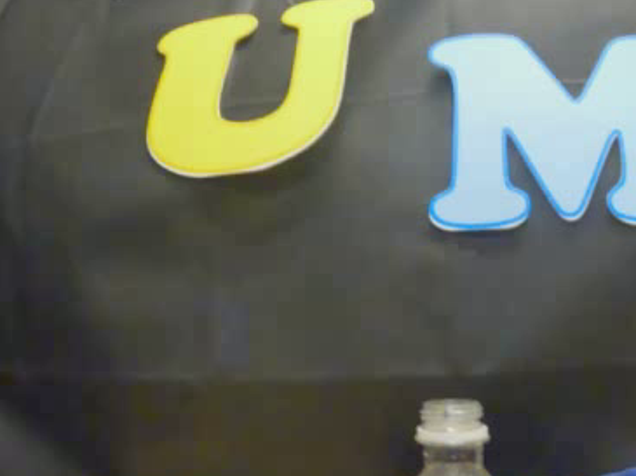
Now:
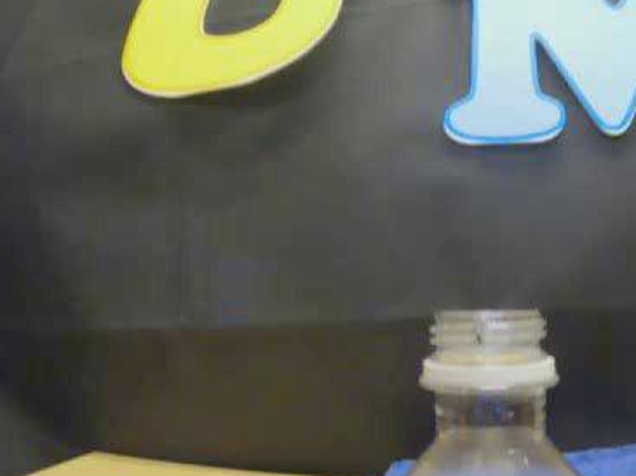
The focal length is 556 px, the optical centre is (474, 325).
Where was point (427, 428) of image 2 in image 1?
[417, 464]
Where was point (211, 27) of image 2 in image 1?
[227, 111]
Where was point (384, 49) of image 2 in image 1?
[379, 137]
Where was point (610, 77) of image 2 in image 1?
[569, 168]
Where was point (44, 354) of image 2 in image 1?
[75, 397]
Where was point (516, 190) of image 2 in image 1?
[489, 270]
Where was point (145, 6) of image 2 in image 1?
[164, 83]
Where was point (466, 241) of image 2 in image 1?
[447, 311]
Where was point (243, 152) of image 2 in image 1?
[257, 230]
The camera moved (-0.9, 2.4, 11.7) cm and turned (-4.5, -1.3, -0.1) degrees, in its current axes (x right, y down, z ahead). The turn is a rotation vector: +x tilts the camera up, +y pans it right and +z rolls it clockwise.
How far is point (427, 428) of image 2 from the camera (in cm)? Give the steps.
In image 1: (417, 464)
Lens distortion: too large to triangulate
Estimated depth ≈ 56.3 cm
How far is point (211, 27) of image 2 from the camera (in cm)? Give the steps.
In image 1: (227, 111)
Lens distortion: too large to triangulate
Estimated depth ≈ 56.1 cm
